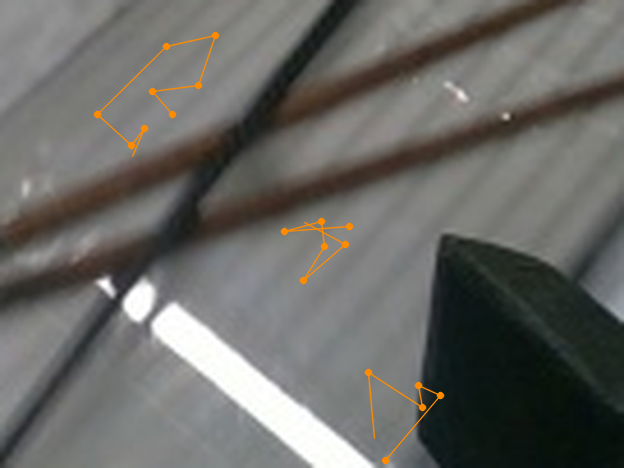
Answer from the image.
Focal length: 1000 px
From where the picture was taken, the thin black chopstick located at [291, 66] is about 262 mm away.
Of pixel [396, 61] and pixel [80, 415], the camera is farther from pixel [396, 61].
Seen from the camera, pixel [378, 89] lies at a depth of 268 mm.
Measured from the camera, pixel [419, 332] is 230 mm away.
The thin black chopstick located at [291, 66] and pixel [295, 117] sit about 14 mm from each other.
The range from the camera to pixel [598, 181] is 253 mm.
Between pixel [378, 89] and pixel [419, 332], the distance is 71 mm.
